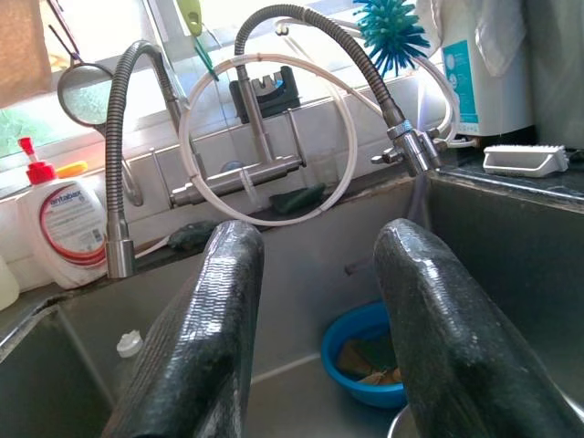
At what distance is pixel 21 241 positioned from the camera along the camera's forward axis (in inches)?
18.81

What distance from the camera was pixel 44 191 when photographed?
0.425 metres

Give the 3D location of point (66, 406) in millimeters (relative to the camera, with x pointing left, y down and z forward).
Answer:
(249, 204, 393)

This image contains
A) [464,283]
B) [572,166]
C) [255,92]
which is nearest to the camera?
[464,283]

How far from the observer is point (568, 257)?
0.992 feet

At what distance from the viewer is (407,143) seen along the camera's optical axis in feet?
1.093

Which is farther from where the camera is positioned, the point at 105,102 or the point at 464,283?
the point at 105,102

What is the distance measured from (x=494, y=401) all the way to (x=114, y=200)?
1.041 ft

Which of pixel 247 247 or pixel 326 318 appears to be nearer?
pixel 247 247

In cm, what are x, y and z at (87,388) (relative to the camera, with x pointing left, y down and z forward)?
(25.2, 20.5, 43.8)

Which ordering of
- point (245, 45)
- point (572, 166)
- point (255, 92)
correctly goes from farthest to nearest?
point (255, 92), point (245, 45), point (572, 166)

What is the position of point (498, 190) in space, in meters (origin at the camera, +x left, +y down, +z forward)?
(-0.206, -0.029, 0.362)

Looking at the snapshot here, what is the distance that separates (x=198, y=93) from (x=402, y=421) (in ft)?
1.422

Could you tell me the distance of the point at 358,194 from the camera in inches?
19.35

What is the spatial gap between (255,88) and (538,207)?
36.9cm

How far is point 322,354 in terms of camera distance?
46.7 cm

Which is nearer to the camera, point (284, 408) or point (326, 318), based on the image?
point (284, 408)

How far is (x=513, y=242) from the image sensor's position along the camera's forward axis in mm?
359

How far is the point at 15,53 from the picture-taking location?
431 mm

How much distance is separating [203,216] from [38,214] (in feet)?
0.626

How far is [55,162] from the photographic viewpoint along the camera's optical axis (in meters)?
0.530

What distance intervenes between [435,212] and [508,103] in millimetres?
152

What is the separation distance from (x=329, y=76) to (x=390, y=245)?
38.9 centimetres
